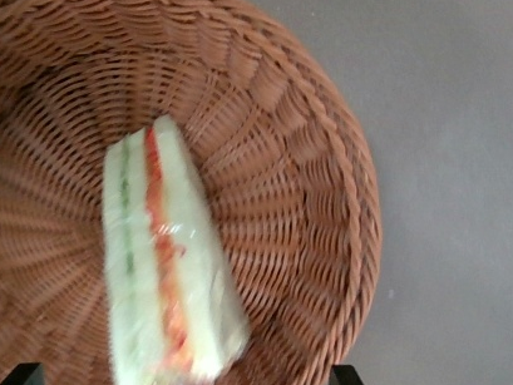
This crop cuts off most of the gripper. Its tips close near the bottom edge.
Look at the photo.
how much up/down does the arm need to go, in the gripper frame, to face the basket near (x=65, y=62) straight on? 12.2 centimetres up.
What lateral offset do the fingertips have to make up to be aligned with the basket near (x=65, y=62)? 8.5 centimetres left.
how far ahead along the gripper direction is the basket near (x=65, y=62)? Approximately 15.5 centimetres.
